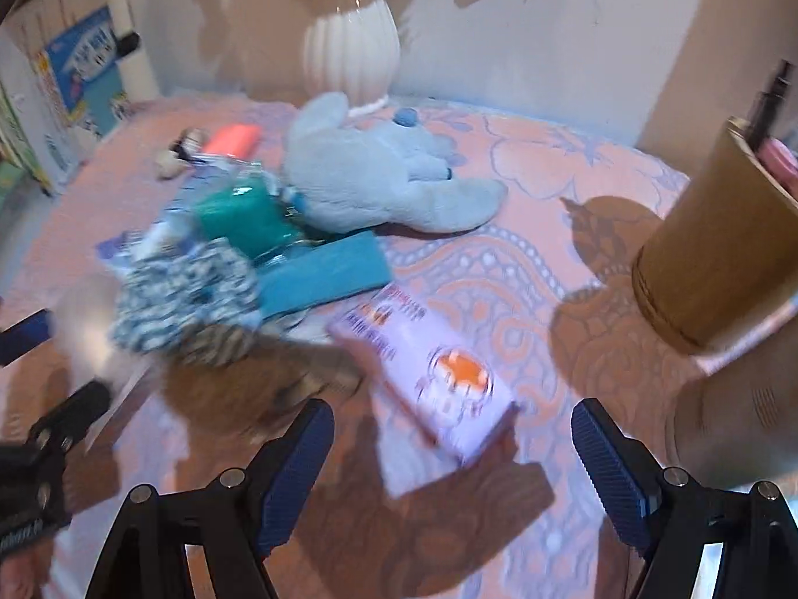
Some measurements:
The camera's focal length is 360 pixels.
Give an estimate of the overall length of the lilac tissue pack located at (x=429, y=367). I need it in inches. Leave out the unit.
3.0
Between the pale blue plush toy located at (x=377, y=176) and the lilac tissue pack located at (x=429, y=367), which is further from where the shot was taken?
pale blue plush toy
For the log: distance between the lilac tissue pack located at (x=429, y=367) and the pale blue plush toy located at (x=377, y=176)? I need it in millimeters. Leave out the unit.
100
